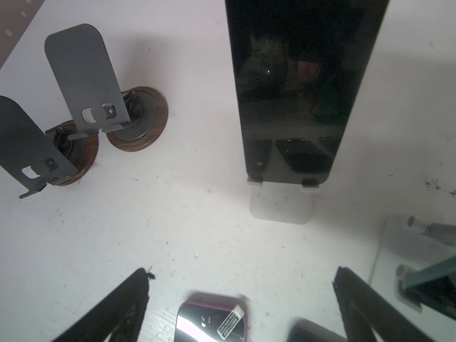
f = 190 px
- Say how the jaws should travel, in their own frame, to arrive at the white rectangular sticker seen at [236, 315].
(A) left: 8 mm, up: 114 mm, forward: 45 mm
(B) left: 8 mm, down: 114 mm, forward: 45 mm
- (B)
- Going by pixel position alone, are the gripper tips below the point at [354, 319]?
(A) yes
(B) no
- (B)
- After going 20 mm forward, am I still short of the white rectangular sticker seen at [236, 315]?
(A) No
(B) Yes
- (B)
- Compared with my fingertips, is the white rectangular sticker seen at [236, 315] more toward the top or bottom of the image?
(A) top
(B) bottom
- (B)
